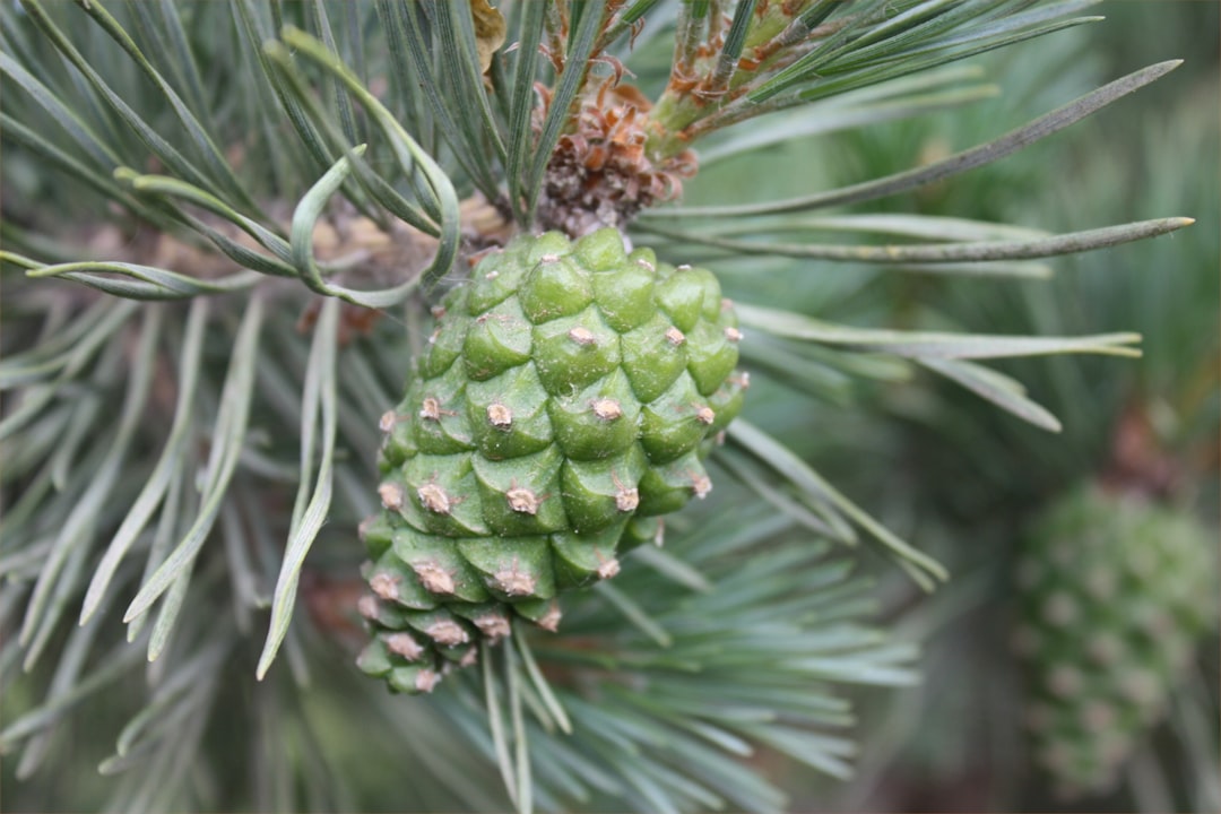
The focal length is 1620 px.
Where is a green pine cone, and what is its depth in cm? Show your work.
Pixel: (538, 441)
Endpoints: (374, 672), (667, 265)
Apparent size = √((667 - 374)² + (672 - 265)²) = 501 px
True size ≈ 4.3 cm
Depth = focal length · true size / apparent size = 1620 · 4.3 / 501 = 13.9 cm
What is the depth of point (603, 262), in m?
0.138
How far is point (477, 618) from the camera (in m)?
0.144
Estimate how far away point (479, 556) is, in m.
0.139
